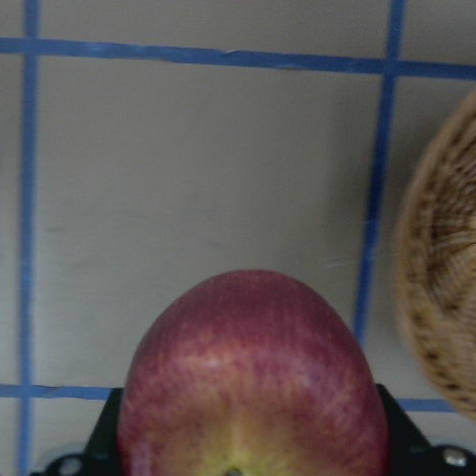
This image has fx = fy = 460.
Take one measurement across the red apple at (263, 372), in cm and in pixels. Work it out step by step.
Actual size ~ 6.8 cm
Endpoints: (129, 372), (370, 372)
Apparent size = 370 - 129 = 241 px
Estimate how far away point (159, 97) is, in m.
0.304
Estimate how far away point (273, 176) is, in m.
0.314
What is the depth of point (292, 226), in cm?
32.0
